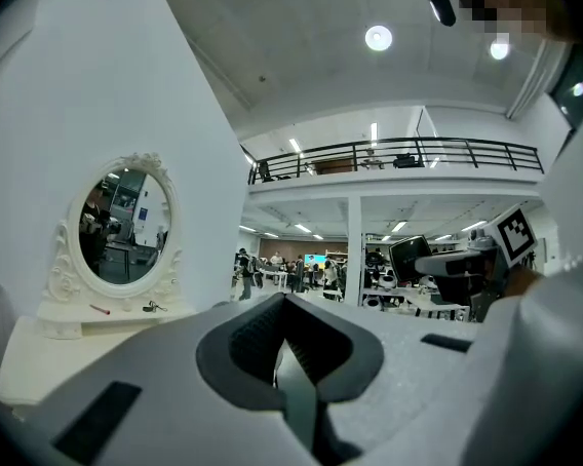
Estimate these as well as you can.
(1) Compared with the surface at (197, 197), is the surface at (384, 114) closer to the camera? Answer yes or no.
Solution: no
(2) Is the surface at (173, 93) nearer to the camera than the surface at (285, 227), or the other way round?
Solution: surface at (173, 93)
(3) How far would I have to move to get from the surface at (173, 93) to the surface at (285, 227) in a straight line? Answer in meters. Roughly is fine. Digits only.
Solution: 5.0
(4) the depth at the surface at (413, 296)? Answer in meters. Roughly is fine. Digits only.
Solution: 1.8
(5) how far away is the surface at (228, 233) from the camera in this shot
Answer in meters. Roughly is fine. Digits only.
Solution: 1.2
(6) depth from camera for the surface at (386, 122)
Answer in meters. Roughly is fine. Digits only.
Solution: 3.7
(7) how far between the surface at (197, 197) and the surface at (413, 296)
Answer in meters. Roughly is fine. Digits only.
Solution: 2.7
